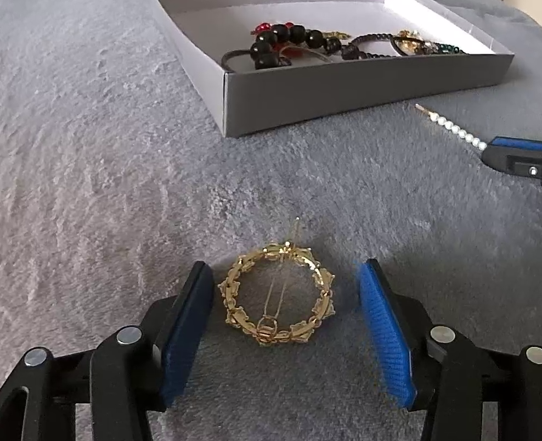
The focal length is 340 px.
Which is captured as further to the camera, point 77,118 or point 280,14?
point 280,14

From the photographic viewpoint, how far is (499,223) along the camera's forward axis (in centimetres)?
14.7

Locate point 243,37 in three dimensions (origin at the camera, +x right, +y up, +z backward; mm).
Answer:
(-22, 140, -234)

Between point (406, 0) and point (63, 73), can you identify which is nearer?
point (63, 73)

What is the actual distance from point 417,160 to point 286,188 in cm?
7.8

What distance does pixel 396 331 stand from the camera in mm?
75

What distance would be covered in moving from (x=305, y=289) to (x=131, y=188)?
0.084m

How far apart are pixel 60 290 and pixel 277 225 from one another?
89 millimetres

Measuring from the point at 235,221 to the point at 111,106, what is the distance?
0.348ft

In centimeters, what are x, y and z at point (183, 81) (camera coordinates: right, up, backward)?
(-5.5, 8.4, -19.1)

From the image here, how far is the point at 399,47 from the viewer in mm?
257

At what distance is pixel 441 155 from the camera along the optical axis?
17.5 centimetres

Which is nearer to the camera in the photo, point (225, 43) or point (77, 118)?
point (77, 118)

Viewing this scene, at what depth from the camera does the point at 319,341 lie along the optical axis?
0.353ft

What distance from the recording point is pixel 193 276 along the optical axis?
0.104m

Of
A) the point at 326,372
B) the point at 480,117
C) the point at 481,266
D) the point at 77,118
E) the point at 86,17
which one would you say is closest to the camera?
the point at 326,372

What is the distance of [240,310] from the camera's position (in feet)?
0.360

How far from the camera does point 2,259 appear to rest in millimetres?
107

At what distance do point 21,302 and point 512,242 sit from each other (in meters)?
0.220

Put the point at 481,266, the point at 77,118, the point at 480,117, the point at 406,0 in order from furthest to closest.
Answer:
the point at 406,0, the point at 480,117, the point at 77,118, the point at 481,266

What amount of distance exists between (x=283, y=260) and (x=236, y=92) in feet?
0.242

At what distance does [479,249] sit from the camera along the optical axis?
0.136m

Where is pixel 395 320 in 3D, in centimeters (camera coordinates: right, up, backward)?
(3.1, -2.6, -7.9)
